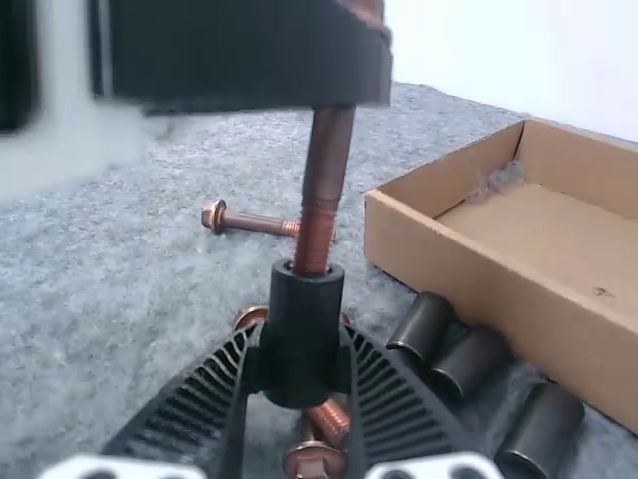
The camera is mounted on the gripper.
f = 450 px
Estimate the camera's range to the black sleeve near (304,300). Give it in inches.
4.4 inches.

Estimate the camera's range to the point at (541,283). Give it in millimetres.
165 millimetres.

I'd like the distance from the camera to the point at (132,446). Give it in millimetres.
79 millimetres.

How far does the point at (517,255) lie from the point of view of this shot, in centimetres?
25.5 centimetres.

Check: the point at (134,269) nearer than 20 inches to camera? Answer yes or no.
Yes.

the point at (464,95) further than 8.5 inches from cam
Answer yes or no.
Yes.

